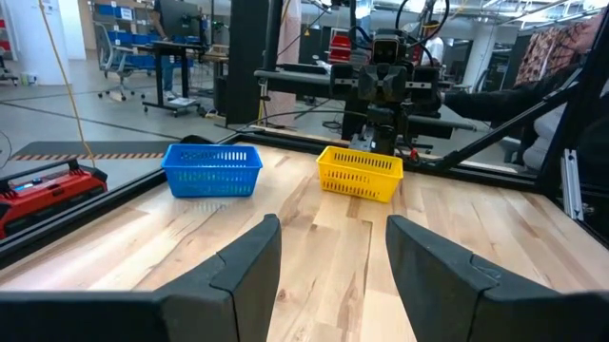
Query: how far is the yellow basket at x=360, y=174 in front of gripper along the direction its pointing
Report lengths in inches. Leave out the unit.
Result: 16.0
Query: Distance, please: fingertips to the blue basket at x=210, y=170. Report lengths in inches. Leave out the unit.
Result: 15.5
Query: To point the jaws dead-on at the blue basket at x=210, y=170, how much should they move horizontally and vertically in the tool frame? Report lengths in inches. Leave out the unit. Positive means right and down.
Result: [-6.2, 3.9]
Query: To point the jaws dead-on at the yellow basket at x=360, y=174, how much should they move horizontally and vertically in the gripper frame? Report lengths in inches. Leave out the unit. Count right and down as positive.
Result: [3.1, 5.0]
